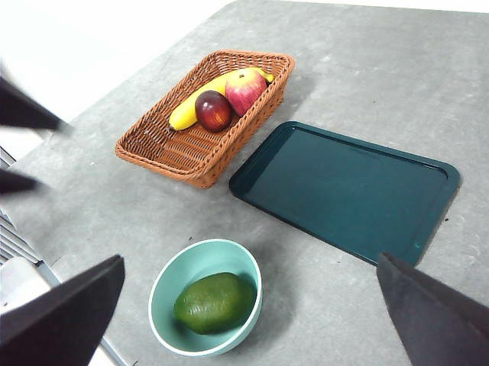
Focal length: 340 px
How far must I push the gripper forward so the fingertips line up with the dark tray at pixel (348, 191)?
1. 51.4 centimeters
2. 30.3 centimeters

2

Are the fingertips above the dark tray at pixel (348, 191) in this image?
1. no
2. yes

1

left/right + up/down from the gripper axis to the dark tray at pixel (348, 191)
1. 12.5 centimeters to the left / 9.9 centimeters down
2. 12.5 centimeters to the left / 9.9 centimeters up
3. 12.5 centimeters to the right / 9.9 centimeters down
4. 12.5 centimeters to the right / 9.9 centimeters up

3

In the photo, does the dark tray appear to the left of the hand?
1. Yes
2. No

2

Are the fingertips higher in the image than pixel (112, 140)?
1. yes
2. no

2

